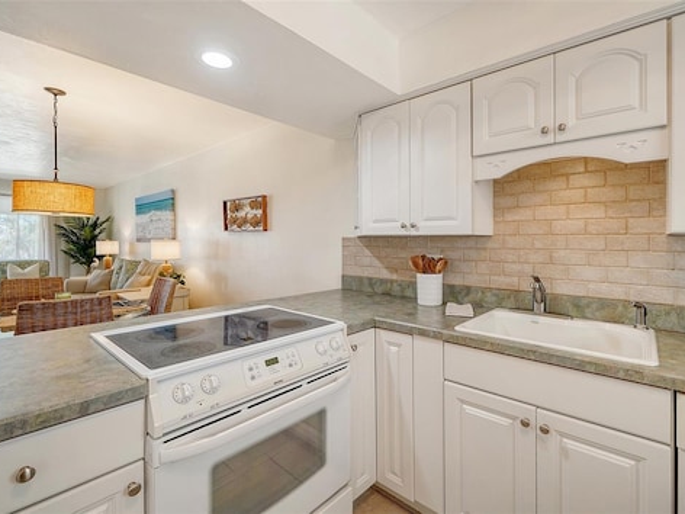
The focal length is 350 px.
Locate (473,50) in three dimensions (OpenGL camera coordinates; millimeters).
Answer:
(598, 937, -1558)

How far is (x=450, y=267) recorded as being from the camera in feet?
6.62

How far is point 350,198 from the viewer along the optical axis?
8.39 feet

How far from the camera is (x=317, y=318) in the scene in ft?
5.18

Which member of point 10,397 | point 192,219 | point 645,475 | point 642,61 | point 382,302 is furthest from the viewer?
point 192,219

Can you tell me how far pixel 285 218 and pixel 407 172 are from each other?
5.09 feet

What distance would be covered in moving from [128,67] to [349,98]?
102 cm

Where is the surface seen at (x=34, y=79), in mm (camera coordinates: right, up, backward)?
(-2164, 1250, -2490)

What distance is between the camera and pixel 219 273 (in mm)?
4053

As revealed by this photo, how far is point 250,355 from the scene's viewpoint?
1.13 metres

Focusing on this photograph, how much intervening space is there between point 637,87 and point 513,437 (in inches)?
52.3

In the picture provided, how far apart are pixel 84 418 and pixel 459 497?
135 cm

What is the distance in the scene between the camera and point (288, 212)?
123 inches

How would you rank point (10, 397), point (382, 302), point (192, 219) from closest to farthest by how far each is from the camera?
point (10, 397) < point (382, 302) < point (192, 219)

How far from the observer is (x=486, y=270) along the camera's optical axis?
74.2 inches

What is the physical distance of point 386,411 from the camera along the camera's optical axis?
1.61 meters

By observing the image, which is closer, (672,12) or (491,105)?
(672,12)

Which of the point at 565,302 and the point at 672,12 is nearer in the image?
the point at 672,12

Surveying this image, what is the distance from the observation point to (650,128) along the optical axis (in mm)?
1194

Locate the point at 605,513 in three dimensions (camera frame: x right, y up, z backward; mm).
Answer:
(821, -796, -1059)

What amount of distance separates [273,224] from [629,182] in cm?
262

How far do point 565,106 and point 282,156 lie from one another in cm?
233

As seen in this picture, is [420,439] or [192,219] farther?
[192,219]
